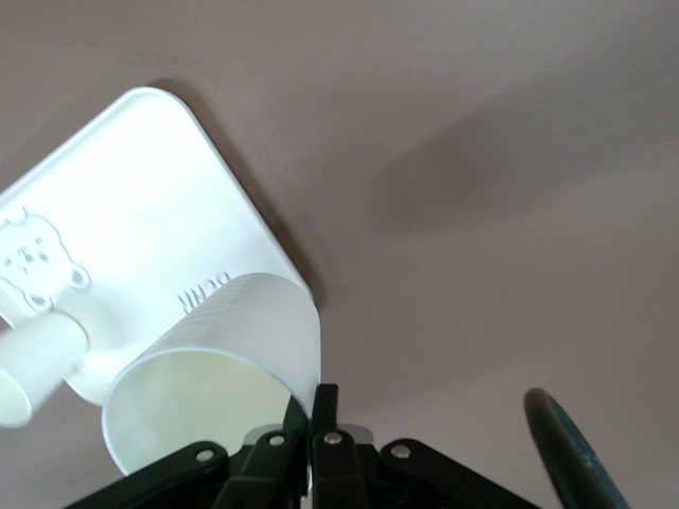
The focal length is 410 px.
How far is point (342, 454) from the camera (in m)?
0.110
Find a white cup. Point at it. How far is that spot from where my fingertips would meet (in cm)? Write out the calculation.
Where the fingertips would meet: at (314, 405), depth ≈ 16.4 cm
White cup: at (220, 376), depth ≈ 19.5 cm
Ahead = object depth − fingertip depth = 19.5 − 16.4 = 3.1 cm
Right of the fingertips ≈ -4.7 cm
Down from the fingertips ≈ -0.2 cm
Distance = √(ahead² + right² + down²) = √(3.1² + (-4.7)² + (-0.2)²) = 5.6 cm
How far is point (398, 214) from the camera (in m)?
0.298
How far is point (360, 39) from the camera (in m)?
0.253
